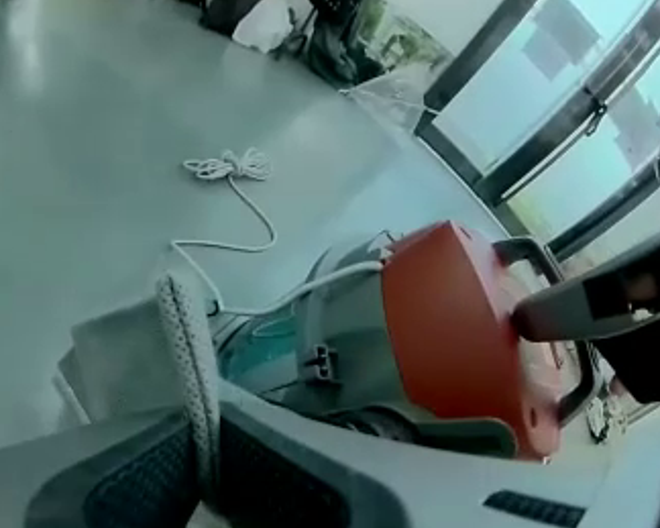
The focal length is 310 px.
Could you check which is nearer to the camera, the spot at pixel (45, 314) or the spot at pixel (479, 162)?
The spot at pixel (45, 314)
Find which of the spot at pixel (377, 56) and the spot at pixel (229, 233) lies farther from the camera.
The spot at pixel (377, 56)
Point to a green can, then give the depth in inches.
Not in view
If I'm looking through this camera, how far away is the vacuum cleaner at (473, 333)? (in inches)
6.9 inches
